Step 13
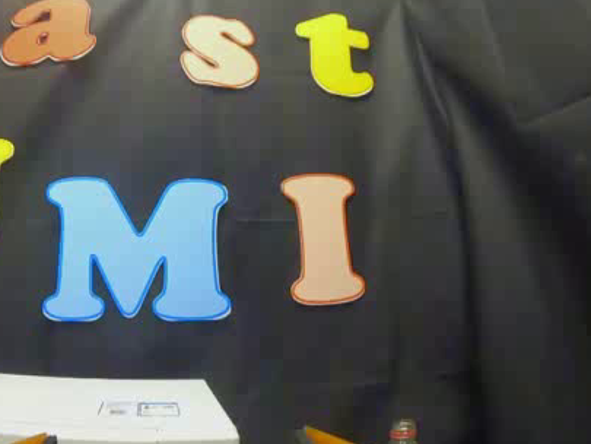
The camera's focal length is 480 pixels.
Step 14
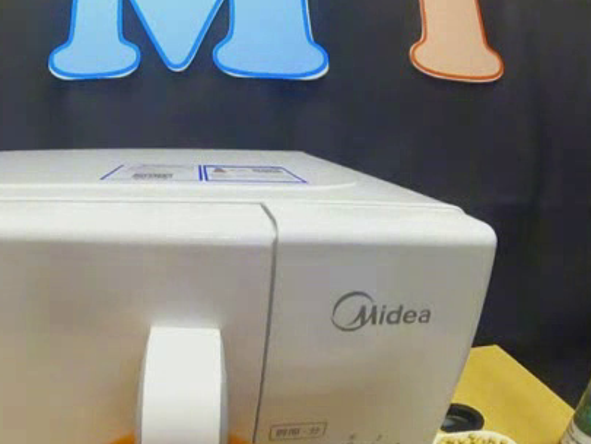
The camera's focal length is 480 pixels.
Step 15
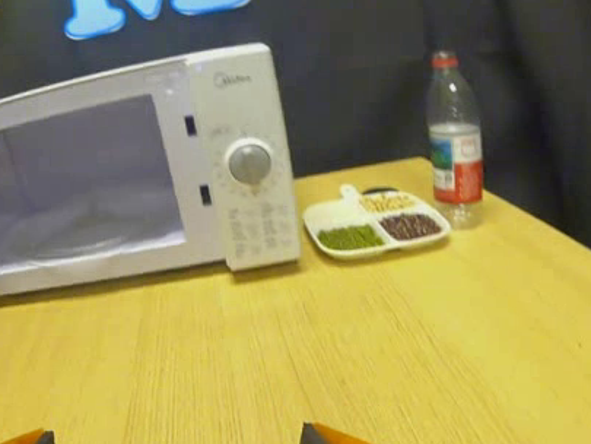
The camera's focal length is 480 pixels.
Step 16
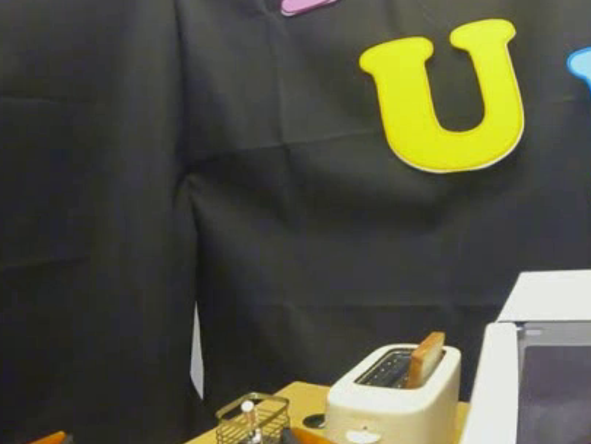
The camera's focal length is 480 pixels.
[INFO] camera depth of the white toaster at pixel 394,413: 416 mm
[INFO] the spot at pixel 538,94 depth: 729 mm
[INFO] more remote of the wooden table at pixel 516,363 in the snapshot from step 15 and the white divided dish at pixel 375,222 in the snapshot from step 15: The white divided dish
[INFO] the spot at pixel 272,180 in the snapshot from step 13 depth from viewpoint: 919 mm
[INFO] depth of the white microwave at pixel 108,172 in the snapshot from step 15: 469 mm
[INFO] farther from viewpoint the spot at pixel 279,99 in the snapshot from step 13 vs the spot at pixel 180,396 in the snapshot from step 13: The spot at pixel 279,99 in the snapshot from step 13
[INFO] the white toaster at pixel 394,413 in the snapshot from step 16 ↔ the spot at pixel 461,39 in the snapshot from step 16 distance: 732 mm
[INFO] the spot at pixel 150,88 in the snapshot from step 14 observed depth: 525 mm
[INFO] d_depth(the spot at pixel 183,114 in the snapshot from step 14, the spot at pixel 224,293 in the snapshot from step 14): 416 mm
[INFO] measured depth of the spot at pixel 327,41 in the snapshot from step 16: 934 mm
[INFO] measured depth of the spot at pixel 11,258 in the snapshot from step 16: 689 mm
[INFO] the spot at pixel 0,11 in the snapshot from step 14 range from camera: 465 mm
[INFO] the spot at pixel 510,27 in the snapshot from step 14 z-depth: 601 mm
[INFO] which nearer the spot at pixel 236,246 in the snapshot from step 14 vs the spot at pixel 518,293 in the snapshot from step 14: The spot at pixel 236,246 in the snapshot from step 14
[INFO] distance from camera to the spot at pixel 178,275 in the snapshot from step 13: 817 mm
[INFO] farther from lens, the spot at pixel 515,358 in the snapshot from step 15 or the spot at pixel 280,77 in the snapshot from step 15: The spot at pixel 280,77 in the snapshot from step 15
